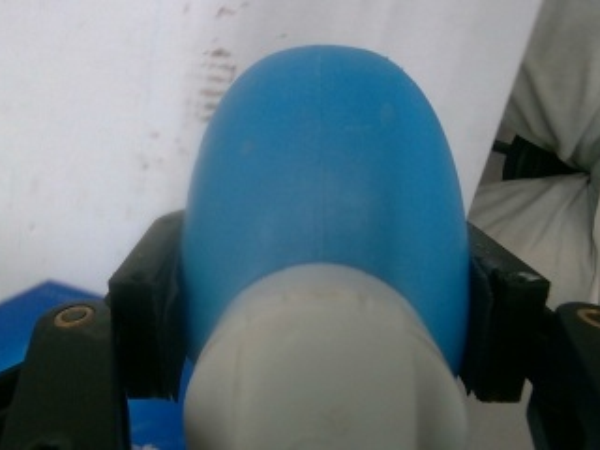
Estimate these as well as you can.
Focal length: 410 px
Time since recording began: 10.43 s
<question>What's the distance to the point at <252, 107> from the camera position (millimetres)?</question>
<answer>84 millimeters</answer>
<question>Of the point at <30, 111> and the point at <173, 364>, which sits deeper in the scene?</question>
<answer>The point at <30, 111></answer>
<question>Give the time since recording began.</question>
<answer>10.43 s</answer>
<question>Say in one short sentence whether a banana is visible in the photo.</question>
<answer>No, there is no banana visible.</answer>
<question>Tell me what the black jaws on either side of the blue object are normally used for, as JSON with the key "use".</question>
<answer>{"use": "gripping and holding objects"}</answer>
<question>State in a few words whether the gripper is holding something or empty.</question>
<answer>Holding something</answer>
<question>Do you think the point at <195, 70> or the point at <327, 186> is closer to the camera?</question>
<answer>The point at <327, 186></answer>
